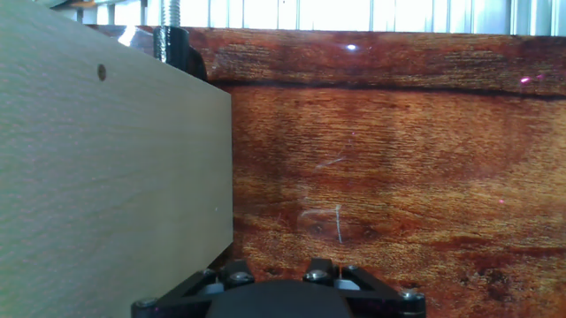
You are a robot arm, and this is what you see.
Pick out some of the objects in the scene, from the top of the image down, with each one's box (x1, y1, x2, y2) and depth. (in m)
- black metal clamp: [153, 0, 207, 81]; 0.328 m
- light wooden board: [0, 1, 233, 318]; 0.212 m

